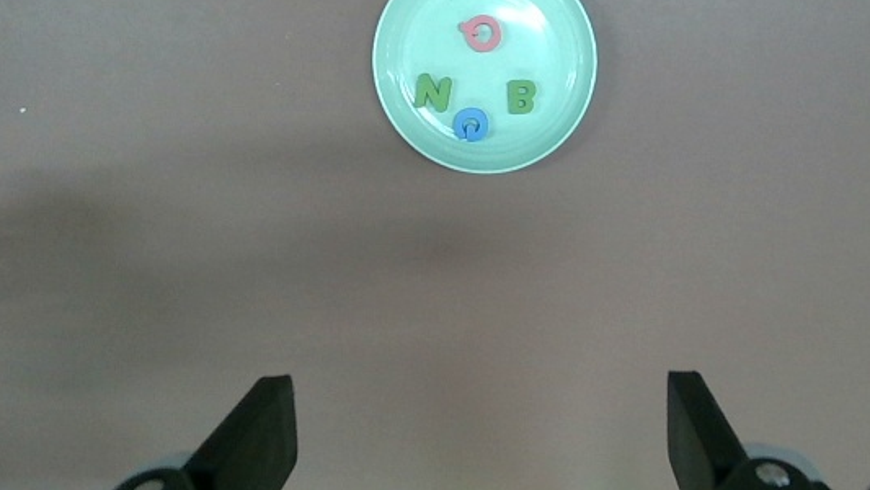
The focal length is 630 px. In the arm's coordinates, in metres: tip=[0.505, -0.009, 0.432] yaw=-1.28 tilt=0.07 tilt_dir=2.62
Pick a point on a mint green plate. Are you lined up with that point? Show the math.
Mint green plate: at (483, 41)
Going straight down, the gripper lands at: (528, 145)
Offset right in the image: about -0.041 m
Offset up in the image: about 0.095 m
Image right, in the arm's axes = (cos(yaw), sin(yaw)) = (cos(-1.28), sin(-1.28)) = (0.287, -0.958)
Image up, in the arm's axes = (-sin(yaw), cos(yaw)) = (0.958, 0.287)
Move = offset right * image right + offset up * image up = -0.041 * (0.287, -0.958) + 0.095 * (0.958, 0.287) = (0.079, 0.067) m
Goal = tip + move = (0.505, -0.009) + (0.079, 0.067) = (0.584, 0.058) m
Distance to move = sqrt(0.079^2 + 0.067^2) = 0.104 m
Lined up (within 0.02 m)? 0.104 >= 0.02, so no
